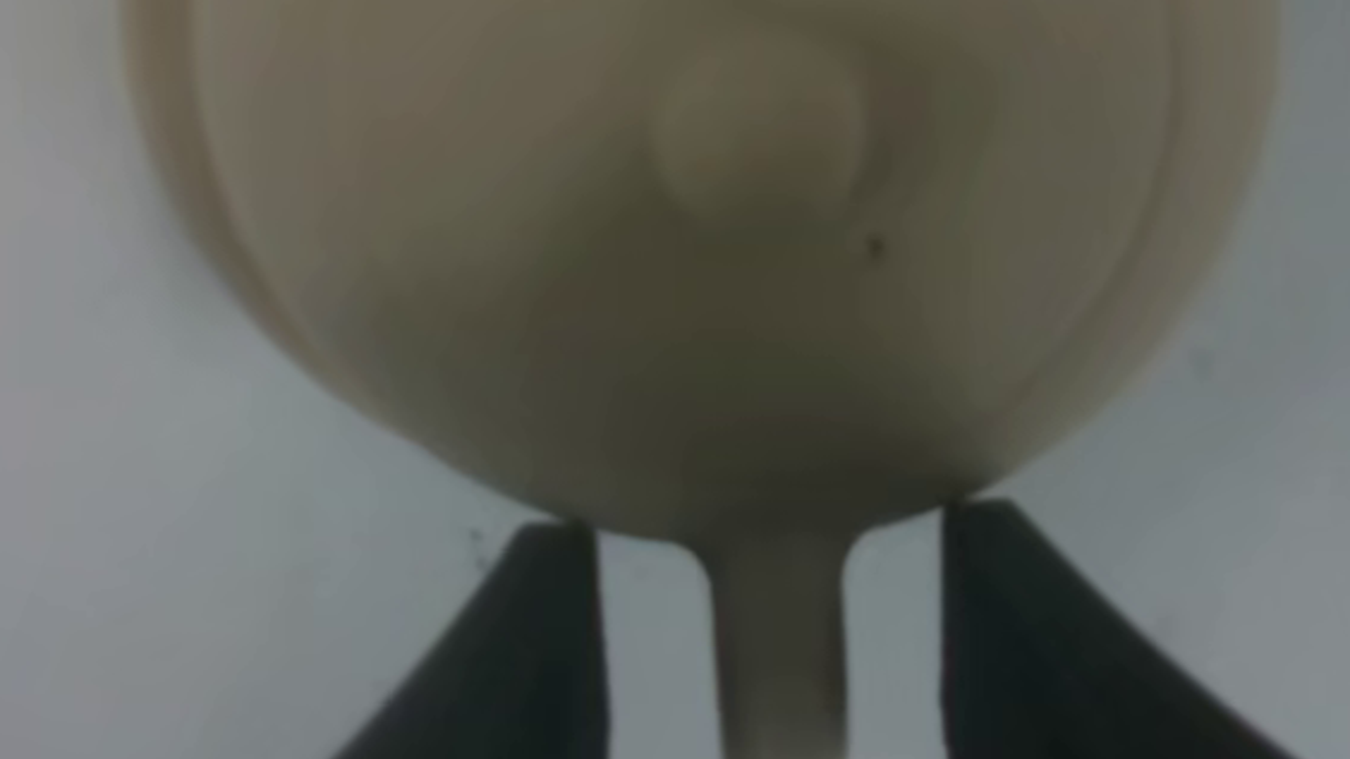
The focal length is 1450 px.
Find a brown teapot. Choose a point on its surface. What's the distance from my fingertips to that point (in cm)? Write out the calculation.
Where the fingertips would meet: pixel (732, 570), depth ≈ 12.0 cm
Brown teapot: pixel (721, 89), depth ≈ 13.2 cm
Ahead = object depth − fingertip depth = 13.2 − 12.0 = 1.2 cm
Right of the fingertips ≈ -0.1 cm
Down from the fingertips ≈ -4.1 cm
Total distance = √(ahead² + right² + down²) = √(1.2² + (-0.1)² + (-4.1)²) = 4.3 cm
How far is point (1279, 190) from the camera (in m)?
0.17
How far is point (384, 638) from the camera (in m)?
0.18
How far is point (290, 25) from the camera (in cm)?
14.2
